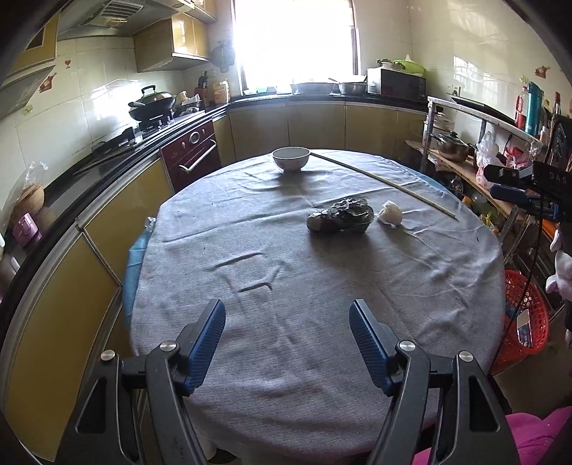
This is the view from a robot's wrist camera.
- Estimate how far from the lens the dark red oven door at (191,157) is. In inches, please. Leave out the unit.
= 34.3
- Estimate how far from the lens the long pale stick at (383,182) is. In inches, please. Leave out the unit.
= 22.1
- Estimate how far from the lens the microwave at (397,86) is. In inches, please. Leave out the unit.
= 49.5
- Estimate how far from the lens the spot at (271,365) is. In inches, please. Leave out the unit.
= 9.4
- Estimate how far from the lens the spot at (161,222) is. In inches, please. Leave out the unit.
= 18.9
